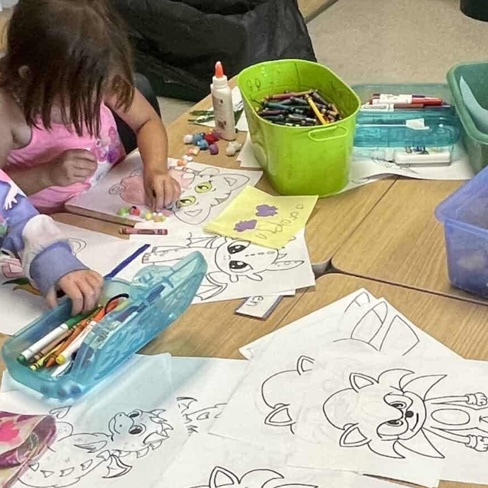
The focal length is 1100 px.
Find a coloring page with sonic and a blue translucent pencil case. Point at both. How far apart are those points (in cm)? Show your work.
Coloring page with sonic: pixel (388, 416), depth: about 112.7 cm
Blue translucent pencil case: pixel (110, 330), depth: about 117.8 cm
Offset in the image plane: about 31.0 cm
Depth offset = 117.8 - 112.7 = 5.1 cm
Straight-line distance = sqrt(offset in the image plane^2 + depth offset^2) = sqrt(31.0^2 + 5.1^2) = 31.4 cm
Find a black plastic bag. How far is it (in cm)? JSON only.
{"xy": [209, 28], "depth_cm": 279.5}
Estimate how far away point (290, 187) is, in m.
1.50
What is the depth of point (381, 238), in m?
1.41
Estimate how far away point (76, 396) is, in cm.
115.9
